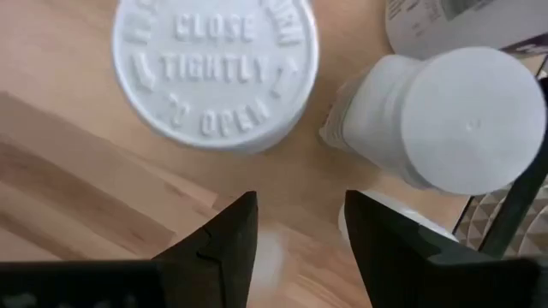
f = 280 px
I want to know how far pixel (323, 115) is from the camera. Round it.
About 15cm
Straight-line distance, pixel (406, 107) to pixel (341, 59)? Round it.
About 8cm
Find the distance between pixel (341, 59) and the camera. Round it.
About 14cm
So how far away from us is pixel (360, 92) in this picture? Round it.
About 9cm
How far is pixel (74, 136) from me, looking through this camera? Round it.
About 28cm
